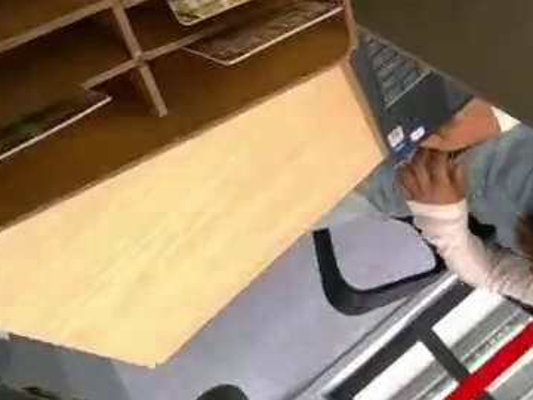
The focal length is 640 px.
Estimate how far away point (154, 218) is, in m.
0.528
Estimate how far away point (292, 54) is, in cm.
29.8
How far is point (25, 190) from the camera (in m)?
0.258
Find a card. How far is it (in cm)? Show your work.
Position in the image: (228, 48)
Opposite edges: (204, 57), (339, 3)
Size in pixels = √((339 - 204)² + (57 - 3)²) = 145 px
True size ≈ 5.9 cm
Distance from the camera = focal length × true size / size in pixels = 640 × 5.9 / 145 = 26.0 cm
